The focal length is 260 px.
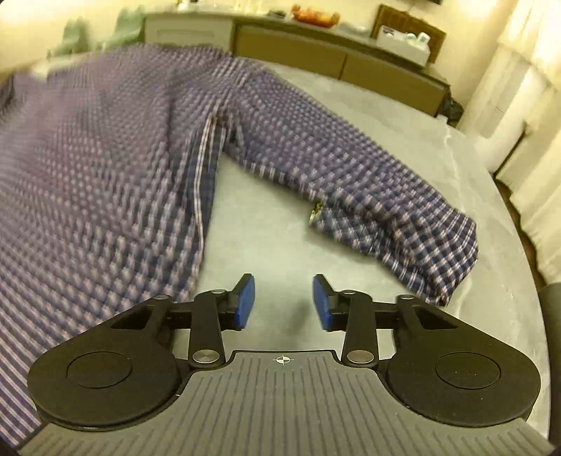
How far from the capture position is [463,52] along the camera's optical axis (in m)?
1.126

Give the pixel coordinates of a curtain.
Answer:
(541,147)

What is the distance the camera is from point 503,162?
121.6 cm

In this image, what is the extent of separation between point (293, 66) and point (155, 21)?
88.2 centimetres

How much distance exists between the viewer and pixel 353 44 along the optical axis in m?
1.105

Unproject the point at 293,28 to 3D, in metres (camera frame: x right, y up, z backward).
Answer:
(0.031, 1.047, -1.091)

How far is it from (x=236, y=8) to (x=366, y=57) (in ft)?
2.457

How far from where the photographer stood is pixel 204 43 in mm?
1116

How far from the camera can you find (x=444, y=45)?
1142 millimetres

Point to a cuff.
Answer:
(445, 260)

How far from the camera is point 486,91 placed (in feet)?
3.335

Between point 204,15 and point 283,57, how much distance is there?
0.507 m

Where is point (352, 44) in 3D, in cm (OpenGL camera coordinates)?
(34.2, 96.7, -110.6)

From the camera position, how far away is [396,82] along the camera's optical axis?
113.1 cm

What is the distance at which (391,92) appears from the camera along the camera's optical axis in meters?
1.176

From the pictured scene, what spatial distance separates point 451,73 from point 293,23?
3.555ft
